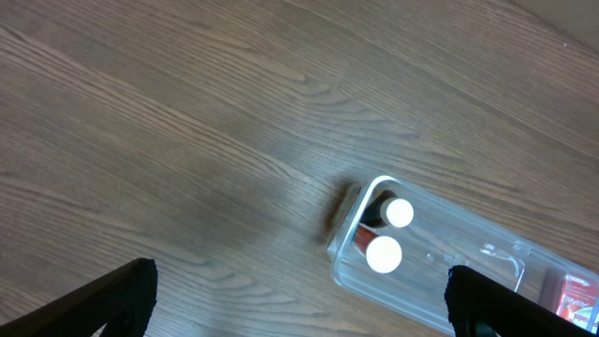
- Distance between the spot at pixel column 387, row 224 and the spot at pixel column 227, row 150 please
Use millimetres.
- I'd say 223 millimetres.
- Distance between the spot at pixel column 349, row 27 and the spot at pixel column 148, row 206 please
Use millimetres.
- I'd say 369 millimetres.
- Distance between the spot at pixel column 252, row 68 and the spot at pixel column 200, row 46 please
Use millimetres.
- I'd say 74 millimetres.
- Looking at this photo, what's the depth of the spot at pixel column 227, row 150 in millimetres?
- I'd estimate 407 millimetres.
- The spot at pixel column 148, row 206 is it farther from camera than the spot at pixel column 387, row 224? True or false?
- True
